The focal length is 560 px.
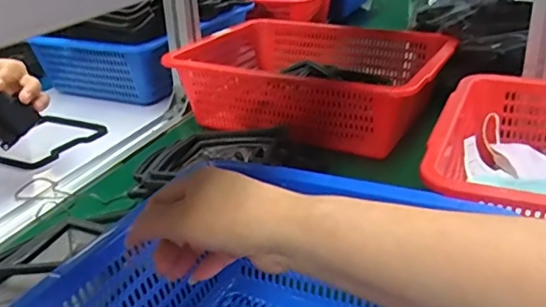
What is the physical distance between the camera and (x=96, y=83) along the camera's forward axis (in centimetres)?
97.2

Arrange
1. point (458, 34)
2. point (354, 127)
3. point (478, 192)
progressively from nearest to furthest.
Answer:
point (478, 192) → point (354, 127) → point (458, 34)

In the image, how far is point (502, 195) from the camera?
0.441 meters

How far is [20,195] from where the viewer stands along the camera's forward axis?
70.7cm

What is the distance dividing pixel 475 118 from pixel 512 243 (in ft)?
1.378

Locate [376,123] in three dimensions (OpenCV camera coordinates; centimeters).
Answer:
(13.3, -3.8, 71.3)

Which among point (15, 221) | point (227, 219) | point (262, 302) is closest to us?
point (227, 219)

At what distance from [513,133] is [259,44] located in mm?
499

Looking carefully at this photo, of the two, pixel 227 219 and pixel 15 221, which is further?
pixel 15 221

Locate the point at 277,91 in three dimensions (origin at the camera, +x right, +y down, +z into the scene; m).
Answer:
(0.006, -0.085, 0.763)

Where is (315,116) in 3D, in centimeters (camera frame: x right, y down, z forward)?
(5.8, -5.1, 75.8)

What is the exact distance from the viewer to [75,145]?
82.3cm

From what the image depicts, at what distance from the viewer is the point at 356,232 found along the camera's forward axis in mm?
300

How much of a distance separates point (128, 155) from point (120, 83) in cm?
17.9

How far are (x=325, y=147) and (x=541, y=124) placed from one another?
275mm

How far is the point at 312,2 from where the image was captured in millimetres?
1154

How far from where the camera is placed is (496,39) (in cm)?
77.5

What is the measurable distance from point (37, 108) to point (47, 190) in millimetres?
103

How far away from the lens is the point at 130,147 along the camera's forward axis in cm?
83.6

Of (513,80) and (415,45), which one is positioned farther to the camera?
(415,45)

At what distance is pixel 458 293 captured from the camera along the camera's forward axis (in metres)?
0.277

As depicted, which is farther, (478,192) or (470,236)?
(478,192)

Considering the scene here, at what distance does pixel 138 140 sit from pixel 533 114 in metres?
0.551
